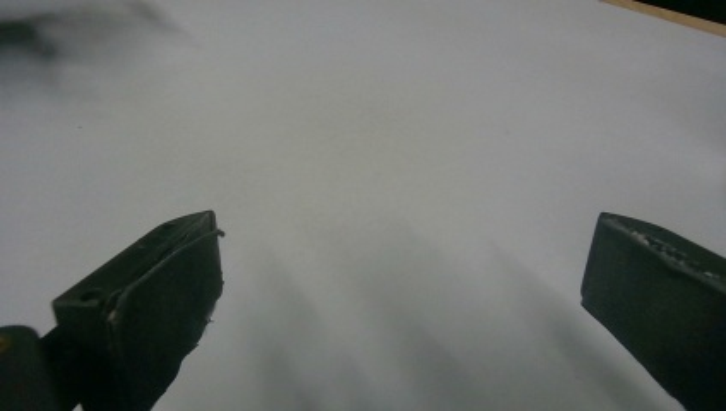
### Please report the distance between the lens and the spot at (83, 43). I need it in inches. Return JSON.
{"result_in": 12}

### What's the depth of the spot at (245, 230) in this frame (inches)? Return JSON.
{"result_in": 7}

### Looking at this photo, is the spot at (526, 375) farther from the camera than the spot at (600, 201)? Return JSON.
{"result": false}

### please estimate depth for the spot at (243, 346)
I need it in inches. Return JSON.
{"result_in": 5}

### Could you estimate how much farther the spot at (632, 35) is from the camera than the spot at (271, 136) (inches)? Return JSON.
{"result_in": 4}

